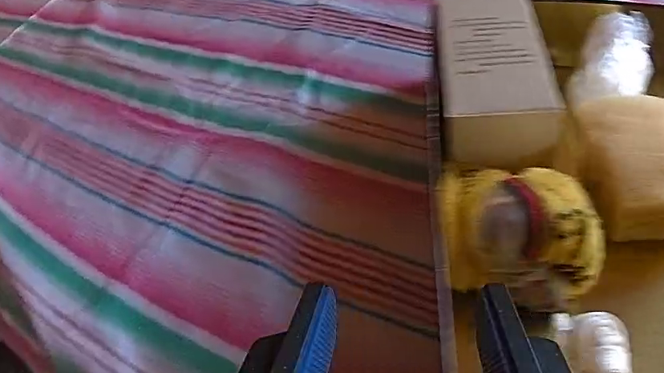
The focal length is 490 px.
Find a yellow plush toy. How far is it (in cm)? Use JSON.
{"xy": [524, 231], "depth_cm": 17.4}
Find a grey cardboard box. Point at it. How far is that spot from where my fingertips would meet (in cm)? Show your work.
Where the fingertips would meet: pixel (405, 290), depth ≈ 13.1 cm
Grey cardboard box: pixel (500, 70), depth ≈ 22.2 cm
Ahead = object depth - fingertip depth = 22.2 - 13.1 = 9.1 cm
Right of the fingertips ≈ 4.4 cm
Down from the fingertips ≈ -7.7 cm
Distance = √(ahead² + right² + down²) = √(9.1² + 4.4² + (-7.7)²) = 12.7 cm
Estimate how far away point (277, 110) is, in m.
0.292
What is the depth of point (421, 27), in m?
0.343
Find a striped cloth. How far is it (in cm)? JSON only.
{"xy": [176, 103], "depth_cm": 29.9}
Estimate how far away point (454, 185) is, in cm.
20.4
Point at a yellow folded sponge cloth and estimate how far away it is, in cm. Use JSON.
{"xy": [645, 167], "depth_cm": 20.3}
